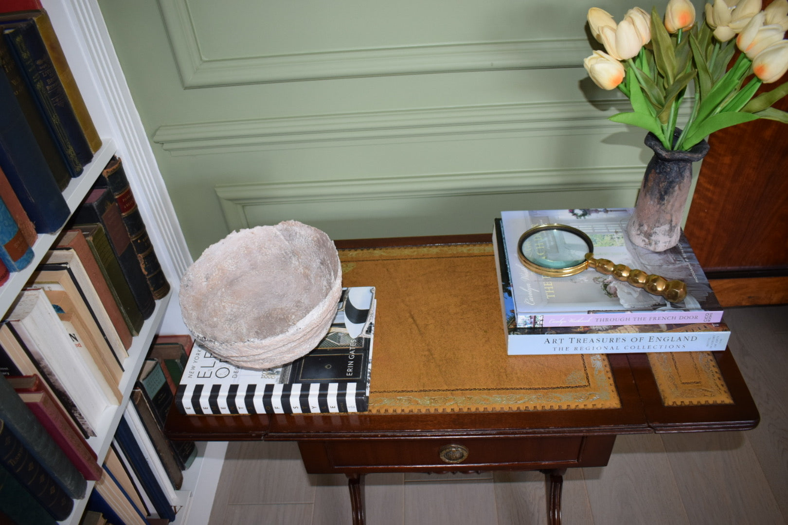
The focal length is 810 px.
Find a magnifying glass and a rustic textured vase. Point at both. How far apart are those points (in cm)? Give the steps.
Magnifying glass: at (580, 257), depth ≈ 107.6 cm
Rustic textured vase: at (663, 196), depth ≈ 104.8 cm
Offset across the image ≈ 12.7 cm
Depth offset = 107.6 - 104.8 = 2.8 cm
Distance = √(offset across the image² + depth offset²) = √(12.7² + 2.8²) = 13.0 cm
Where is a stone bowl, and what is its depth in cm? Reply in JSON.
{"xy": [262, 294], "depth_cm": 110.7}
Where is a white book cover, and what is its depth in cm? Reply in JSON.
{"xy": [597, 286], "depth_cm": 104.7}
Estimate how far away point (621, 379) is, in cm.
103.0
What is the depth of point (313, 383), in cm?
102.0
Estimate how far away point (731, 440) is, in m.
1.466
